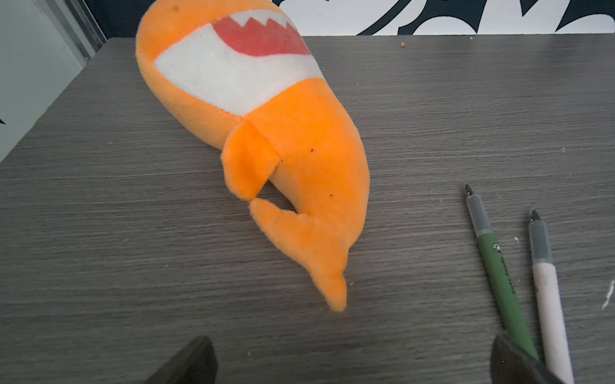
Input: Does the gap between the lens and the worktop at 63,257 exceed 40 centimeters? Return a boolean.
Output: false
Input: Along the viewing direction, how far away is the green pen at 504,292? A rough figure will do. Reply in plain English.
Output: The estimated depth of the green pen at 504,292 from the camera is 15 centimeters.
Input: How much distance separates the camera from the toy shark at 256,124? A rough figure will do. Reply in plain English.
Output: By my estimate, the toy shark at 256,124 is 18 centimeters from the camera.
Input: the depth at the white-pink pen at 551,314? A rough figure will do. Reply in plain English.
Output: The camera sees the white-pink pen at 551,314 at a depth of 14 centimeters.
Input: For this image, determine the depth of the point at 127,149. A rough figure will do. Reply in plain English.
Output: The distance between the lens and the point at 127,149 is 26 centimeters.
Input: Please give distance of the white-pink pen at 551,314 from the worktop at 63,257. A rough figure will do. Reply in plain English.
Output: From the white-pink pen at 551,314 to the worktop at 63,257 it is 29 centimeters.
Input: At what distance from the camera does the point at 612,262 appear? A rough figure will do. Reply in plain English.
Output: The camera is separated from the point at 612,262 by 16 centimeters.
Input: When you look at this photo, can you tell me which of the two, the point at 433,85 or the point at 567,290, is positioned farther away from the camera that took it? Reply in plain English.
Output: Of the point at 433,85 and the point at 567,290, the more distant from the viewpoint is the point at 433,85.
